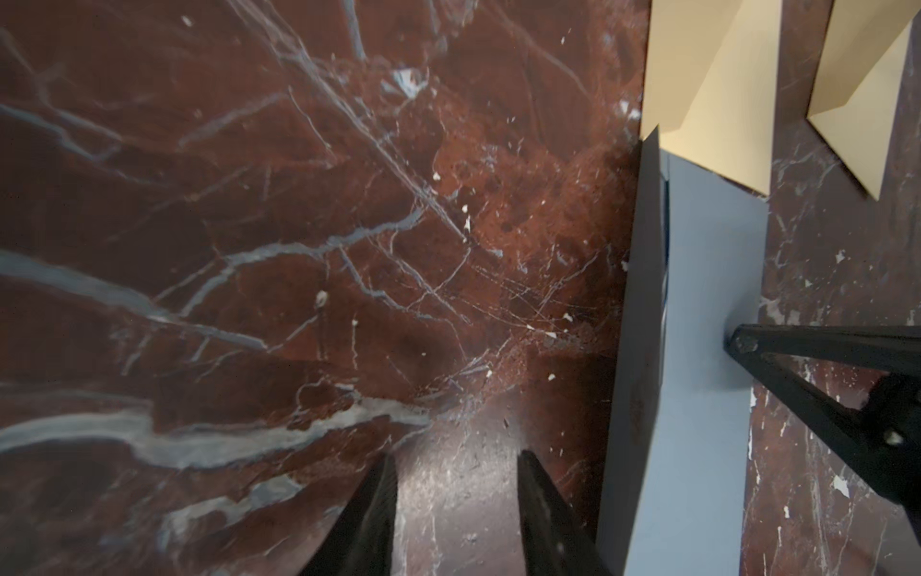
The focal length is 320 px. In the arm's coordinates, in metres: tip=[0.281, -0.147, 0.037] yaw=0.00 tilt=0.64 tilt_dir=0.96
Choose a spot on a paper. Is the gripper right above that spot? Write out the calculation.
Paper: at (714, 41)
Going straight down, the gripper lands at: (430, 435)
Offset right in the picture ≈ 0.164 m
Offset up in the picture ≈ 0.183 m
Picture right, in the arm's axes = (cos(yaw), sin(yaw)) = (cos(0.00), sin(0.00)) = (1.000, 0.000)
Picture up, in the arm's axes = (-sin(yaw), cos(yaw)) = (0.000, 1.000)
Move = offset right * picture right + offset up * picture up = 0.164 * (1.000, 0.000) + 0.183 * (0.000, 1.000) = (0.164, 0.183) m
New position = tip + move = (0.281, -0.147) + (0.164, 0.183) = (0.445, 0.036) m
Distance to move = sqrt(0.164^2 + 0.183^2) = 0.246 m
Lined up (within 0.02 m)? 0.246 >= 0.02, so no
